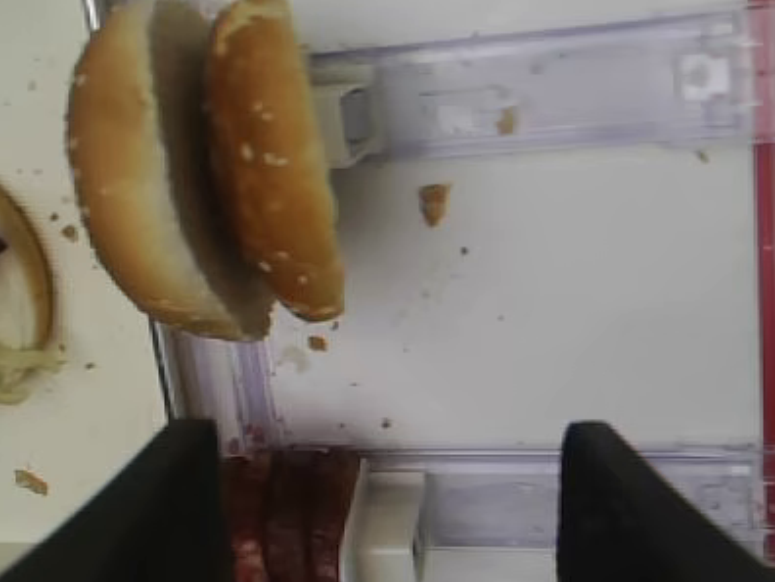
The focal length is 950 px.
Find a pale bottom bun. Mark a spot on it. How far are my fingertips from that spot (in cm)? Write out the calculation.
Where the fingertips would meet: pixel (391, 497), depth ≈ 11.9 cm
Pale bottom bun: pixel (137, 145), depth ≈ 20.5 cm
Ahead = object depth - fingertip depth = 20.5 - 11.9 = 8.6 cm
Right of the fingertips ≈ -5.4 cm
Down from the fingertips ≈ -5.2 cm
Straight-line distance = √(ahead² + right² + down²) = √(8.6² + (-5.4)² + (-5.2)²) = 11.4 cm
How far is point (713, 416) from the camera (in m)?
0.292
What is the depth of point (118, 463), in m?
0.335
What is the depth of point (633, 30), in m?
0.267
